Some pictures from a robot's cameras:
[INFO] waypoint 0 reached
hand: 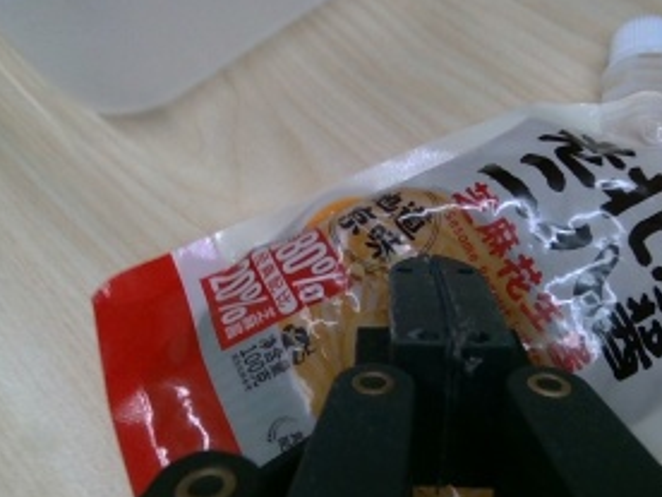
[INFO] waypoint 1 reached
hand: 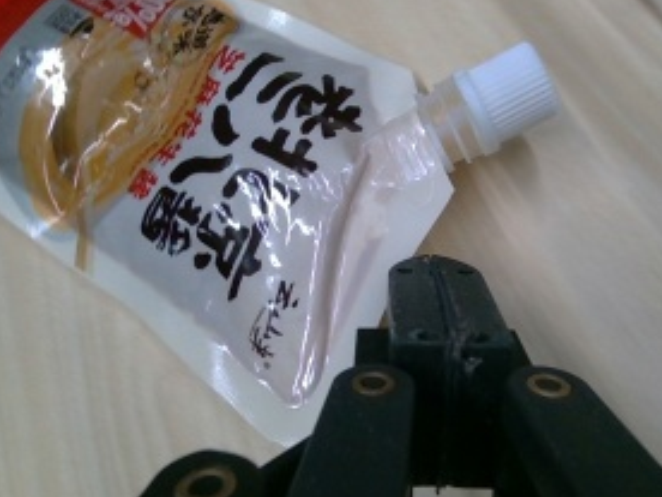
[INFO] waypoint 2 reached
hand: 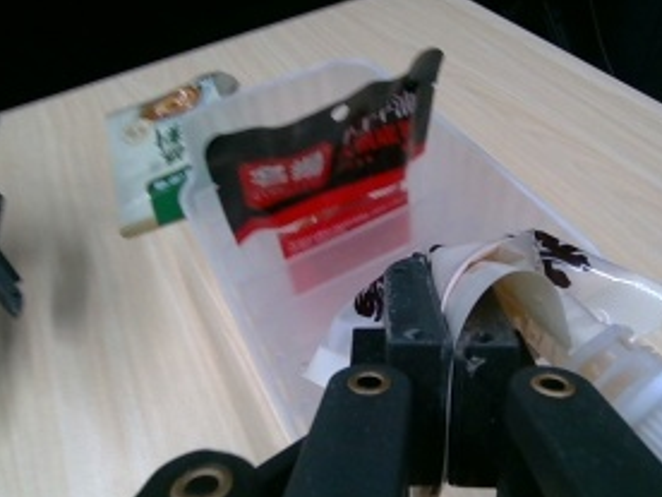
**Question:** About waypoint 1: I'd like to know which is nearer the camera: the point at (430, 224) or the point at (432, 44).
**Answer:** The point at (430, 224).

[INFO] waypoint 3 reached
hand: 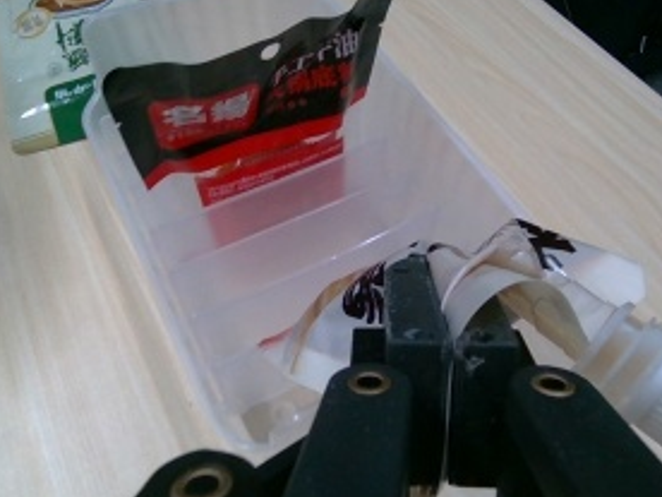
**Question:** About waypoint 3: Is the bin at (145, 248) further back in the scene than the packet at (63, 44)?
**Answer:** No.

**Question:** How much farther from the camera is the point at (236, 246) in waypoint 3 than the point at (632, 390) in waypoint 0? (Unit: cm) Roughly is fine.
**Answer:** 13 cm.

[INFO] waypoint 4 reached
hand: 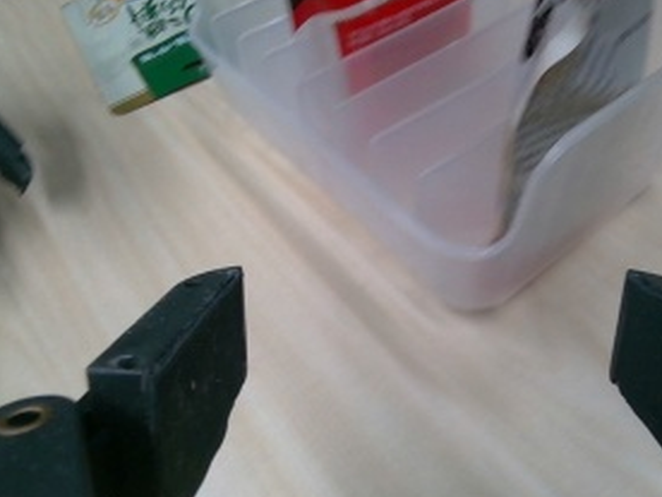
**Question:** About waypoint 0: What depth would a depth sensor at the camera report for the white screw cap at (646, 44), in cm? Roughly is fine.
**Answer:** About 13 cm.

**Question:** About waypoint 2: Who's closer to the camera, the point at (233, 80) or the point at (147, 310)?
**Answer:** The point at (147, 310).

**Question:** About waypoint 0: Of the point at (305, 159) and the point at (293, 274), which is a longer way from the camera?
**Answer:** The point at (305, 159).

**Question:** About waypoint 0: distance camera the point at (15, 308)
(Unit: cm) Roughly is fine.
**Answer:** About 13 cm.

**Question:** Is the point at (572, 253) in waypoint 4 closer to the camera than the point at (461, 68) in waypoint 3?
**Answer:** Yes.

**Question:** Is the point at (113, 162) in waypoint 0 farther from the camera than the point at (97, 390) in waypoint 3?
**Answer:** No.

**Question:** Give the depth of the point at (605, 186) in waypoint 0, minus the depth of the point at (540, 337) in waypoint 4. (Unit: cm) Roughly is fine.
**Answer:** -8 cm.

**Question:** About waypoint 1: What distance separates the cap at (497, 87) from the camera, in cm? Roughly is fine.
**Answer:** About 11 cm.

